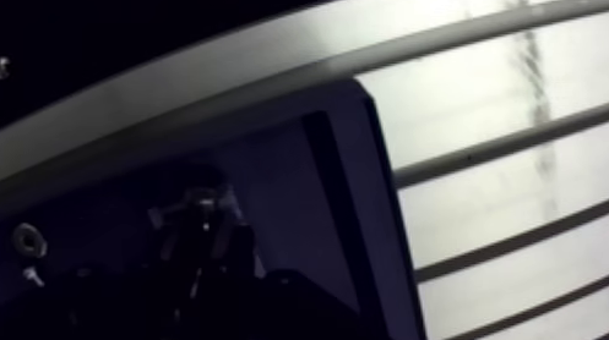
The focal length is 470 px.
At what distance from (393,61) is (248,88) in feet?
0.180

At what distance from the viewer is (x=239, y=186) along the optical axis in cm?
17.6

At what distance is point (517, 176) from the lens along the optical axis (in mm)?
188

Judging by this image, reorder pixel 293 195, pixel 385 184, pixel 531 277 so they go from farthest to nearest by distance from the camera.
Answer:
pixel 531 277 > pixel 293 195 > pixel 385 184

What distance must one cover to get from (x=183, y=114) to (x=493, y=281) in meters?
0.160

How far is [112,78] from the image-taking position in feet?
0.541

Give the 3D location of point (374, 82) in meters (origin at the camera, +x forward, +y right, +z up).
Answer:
(0.170, 0.026, 0.032)

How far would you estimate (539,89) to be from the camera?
0.173 meters

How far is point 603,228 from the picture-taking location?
202 millimetres

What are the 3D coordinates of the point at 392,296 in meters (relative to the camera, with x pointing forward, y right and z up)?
(0.172, 0.034, -0.048)

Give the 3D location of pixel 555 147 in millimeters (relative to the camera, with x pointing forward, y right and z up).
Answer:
(184, 110, 11)

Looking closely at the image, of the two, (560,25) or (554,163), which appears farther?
(554,163)

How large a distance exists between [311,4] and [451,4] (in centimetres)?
5.2

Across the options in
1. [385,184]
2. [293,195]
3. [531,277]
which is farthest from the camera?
[531,277]

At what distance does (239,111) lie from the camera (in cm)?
16.5

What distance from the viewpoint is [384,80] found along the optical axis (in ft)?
0.557

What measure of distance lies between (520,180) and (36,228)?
0.211 meters

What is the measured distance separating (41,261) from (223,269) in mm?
106

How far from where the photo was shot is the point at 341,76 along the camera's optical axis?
171 mm

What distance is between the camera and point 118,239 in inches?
7.18

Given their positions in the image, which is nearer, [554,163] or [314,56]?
[314,56]

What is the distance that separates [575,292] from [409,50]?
6.42 inches

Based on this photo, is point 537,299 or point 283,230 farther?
point 537,299
